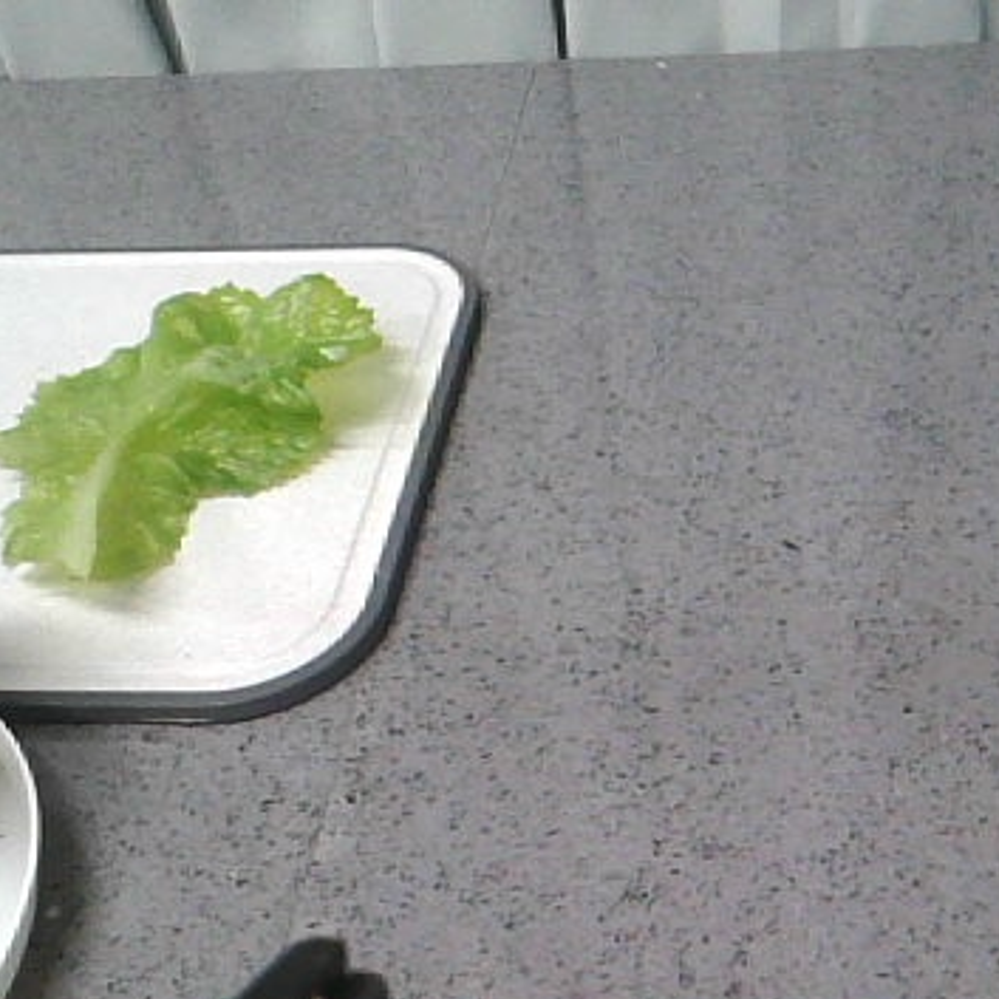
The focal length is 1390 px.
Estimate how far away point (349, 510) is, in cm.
43.8
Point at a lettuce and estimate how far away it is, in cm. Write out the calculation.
Pixel: (199, 411)
Opposite edges: (4, 542), (357, 301)
Span in the image = √((357 - 4)² + (542 - 301)²) = 427 px
Real span ≈ 14.1 cm
Depth = focal length × real span / span in the image = 1390 × 14.1 / 427 = 45.9 cm
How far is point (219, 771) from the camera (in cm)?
37.6
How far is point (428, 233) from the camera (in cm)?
57.3
